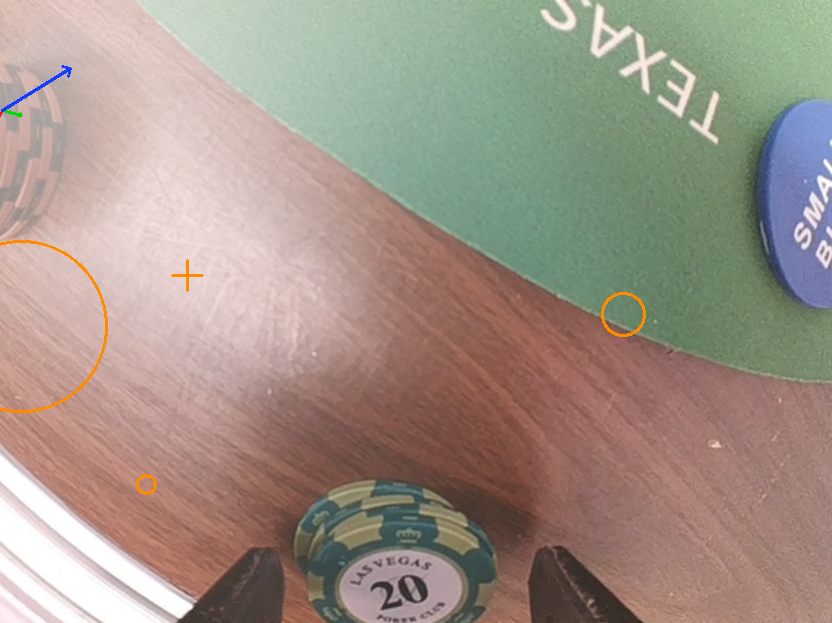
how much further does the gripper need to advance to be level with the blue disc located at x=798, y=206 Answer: 1.4 cm.
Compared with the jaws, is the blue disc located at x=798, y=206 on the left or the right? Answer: It's right for the blue disc located at x=798, y=206.
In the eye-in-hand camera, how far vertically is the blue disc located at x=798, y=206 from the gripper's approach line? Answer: About 8.2 cm up.
